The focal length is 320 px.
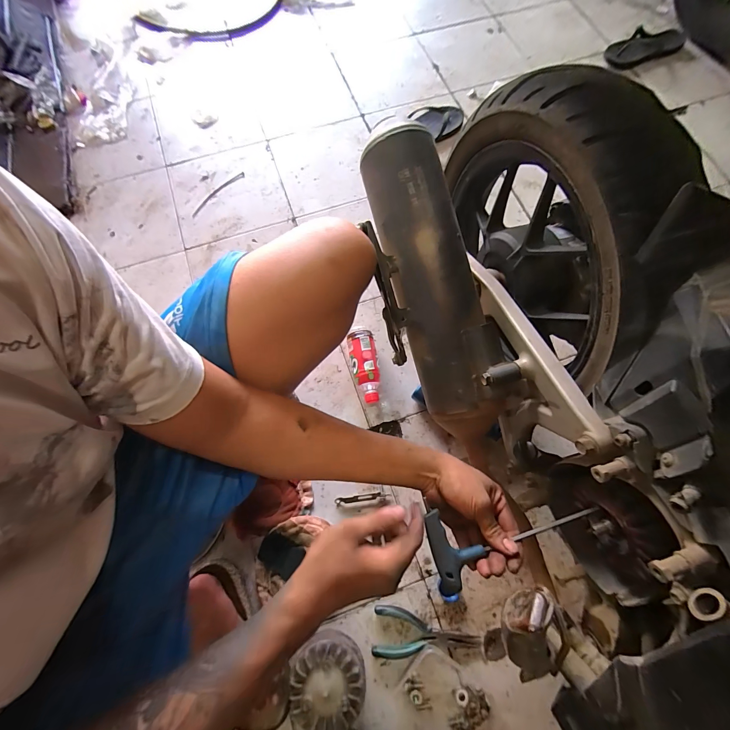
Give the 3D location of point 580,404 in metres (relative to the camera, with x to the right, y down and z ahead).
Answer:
(0.224, 0.042, 0.328)

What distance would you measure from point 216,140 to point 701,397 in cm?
123.0

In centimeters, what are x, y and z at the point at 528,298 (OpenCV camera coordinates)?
(25.8, -10.5, 49.8)

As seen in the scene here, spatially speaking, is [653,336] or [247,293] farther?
[247,293]

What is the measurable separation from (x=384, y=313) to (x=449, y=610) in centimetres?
57.7

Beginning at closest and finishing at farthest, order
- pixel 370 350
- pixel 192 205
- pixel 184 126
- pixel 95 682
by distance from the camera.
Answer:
pixel 95 682
pixel 370 350
pixel 192 205
pixel 184 126

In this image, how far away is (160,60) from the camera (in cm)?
101.0

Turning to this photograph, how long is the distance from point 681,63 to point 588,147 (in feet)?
5.15

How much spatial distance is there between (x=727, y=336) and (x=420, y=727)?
753 mm

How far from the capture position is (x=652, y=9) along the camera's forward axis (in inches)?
53.44

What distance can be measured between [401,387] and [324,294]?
41.8cm

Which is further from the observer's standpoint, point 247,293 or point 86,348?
point 247,293

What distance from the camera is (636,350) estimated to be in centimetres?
28.2

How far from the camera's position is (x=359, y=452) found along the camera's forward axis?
363 mm

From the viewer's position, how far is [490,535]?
0.35 metres

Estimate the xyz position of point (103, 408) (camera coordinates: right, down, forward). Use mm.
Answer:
(-205, 34, 247)

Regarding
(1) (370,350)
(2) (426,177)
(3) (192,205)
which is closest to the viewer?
(2) (426,177)

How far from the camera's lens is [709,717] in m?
0.14

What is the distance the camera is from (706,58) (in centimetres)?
121.1

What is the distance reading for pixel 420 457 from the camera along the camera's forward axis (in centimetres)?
38.1

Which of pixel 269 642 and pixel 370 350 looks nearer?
pixel 269 642

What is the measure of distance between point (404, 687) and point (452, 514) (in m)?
0.42

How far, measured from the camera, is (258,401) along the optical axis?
34.3 centimetres
